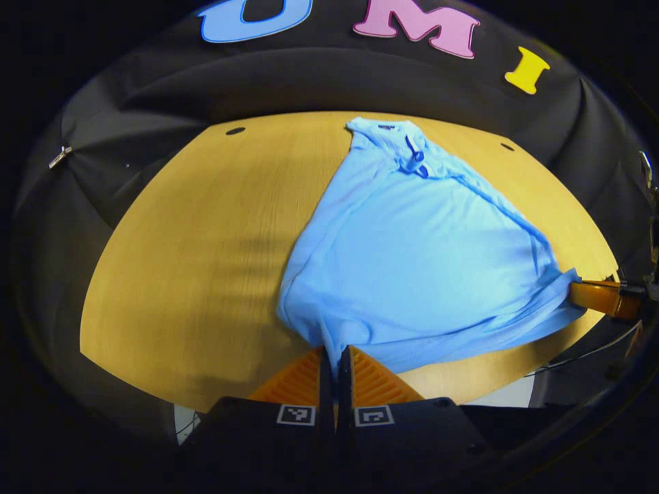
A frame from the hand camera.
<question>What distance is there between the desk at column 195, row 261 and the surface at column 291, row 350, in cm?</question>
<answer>roughly 15.3 centimetres</answer>
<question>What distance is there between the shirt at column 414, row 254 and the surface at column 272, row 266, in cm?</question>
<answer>roughly 14.3 centimetres</answer>
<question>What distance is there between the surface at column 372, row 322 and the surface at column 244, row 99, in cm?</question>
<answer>roughly 70.9 centimetres</answer>
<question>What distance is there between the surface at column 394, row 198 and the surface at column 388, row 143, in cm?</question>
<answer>roughly 18.3 centimetres</answer>
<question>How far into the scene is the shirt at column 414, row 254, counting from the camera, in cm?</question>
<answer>Looks like 21.2 centimetres.</answer>
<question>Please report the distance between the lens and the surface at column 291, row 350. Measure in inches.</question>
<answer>It's about 6.2 inches away.</answer>
